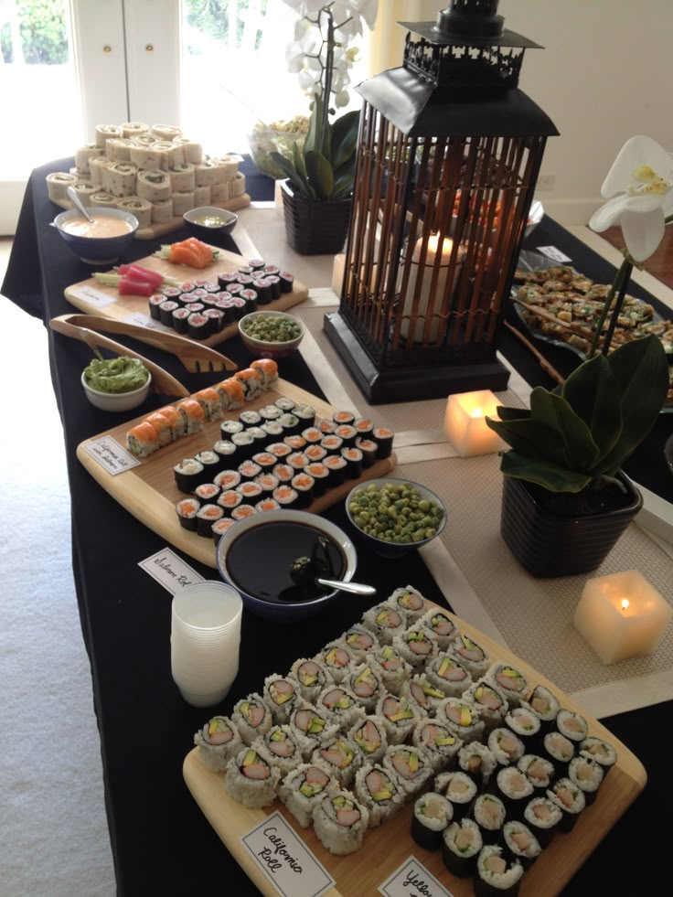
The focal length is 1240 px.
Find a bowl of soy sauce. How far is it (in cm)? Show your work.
Pixel: (279, 559)
Edge pixels: (218, 562), (356, 564)
Apparent size = √((356 − 218)² + (564 − 562)²) = 138 px
Physical size ≈ 15.1 cm
Distance = focal length × physical size ÷ apparent size = 1240 × 15.1 ÷ 138 = 135.7 cm
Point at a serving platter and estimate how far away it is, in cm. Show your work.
Pixel: (159, 475)
Edge pixels: (107, 491), (392, 455)
Apparent size = √((392 − 107)² + (491 − 455)²) = 287 px
Physical size ≈ 35.2 cm
Distance = focal length × physical size ÷ apparent size = 1240 × 35.2 ÷ 287 = 152.1 cm
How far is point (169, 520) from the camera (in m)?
1.458
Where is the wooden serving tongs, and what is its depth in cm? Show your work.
Pixel: (160, 341)
Edge pixels: (59, 315), (237, 367)
Apparent size = √((237 − 59)² + (367 − 315)²) = 185 px
Physical size ≈ 25.9 cm
Distance = focal length × physical size ÷ apparent size = 1240 × 25.9 ÷ 185 = 173.6 cm
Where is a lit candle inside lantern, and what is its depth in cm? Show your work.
Pixel: (426, 285)
Edge pixels: (418, 341), (440, 234)
Apparent size = √((440 − 418)² + (341 − 234)²) = 109 px
Physical size ≈ 14.8 cm
Distance = focal length × physical size ÷ apparent size = 1240 × 14.8 ÷ 109 = 168.4 cm
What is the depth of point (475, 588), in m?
1.446
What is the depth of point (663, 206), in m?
1.333
